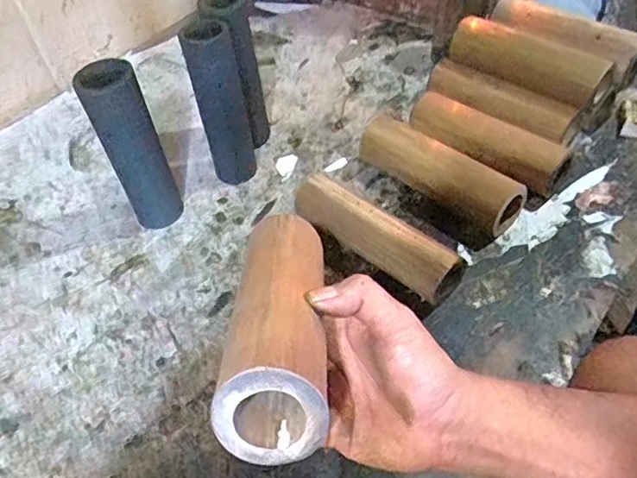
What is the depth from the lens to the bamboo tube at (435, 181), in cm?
59.3
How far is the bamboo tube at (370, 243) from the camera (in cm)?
54.2
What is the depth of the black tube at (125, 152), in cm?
55.5
